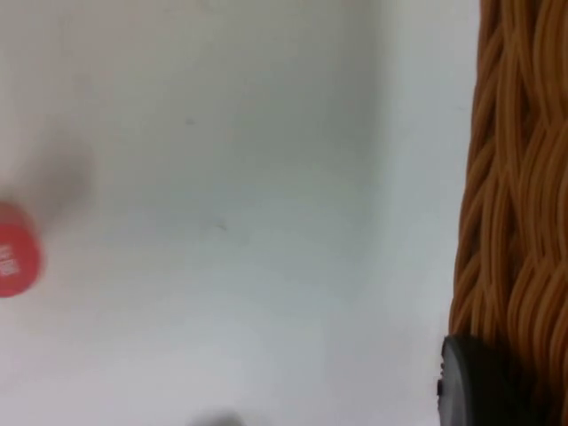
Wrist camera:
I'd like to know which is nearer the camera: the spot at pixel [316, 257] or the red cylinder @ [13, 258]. the red cylinder @ [13, 258]
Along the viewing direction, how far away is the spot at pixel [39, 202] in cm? 25.8 centimetres
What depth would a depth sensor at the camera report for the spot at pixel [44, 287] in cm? 26.4 centimetres
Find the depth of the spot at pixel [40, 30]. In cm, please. 24.8 centimetres
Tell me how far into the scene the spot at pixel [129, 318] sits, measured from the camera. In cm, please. 28.5 centimetres
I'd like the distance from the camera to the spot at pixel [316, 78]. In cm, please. 31.9 centimetres
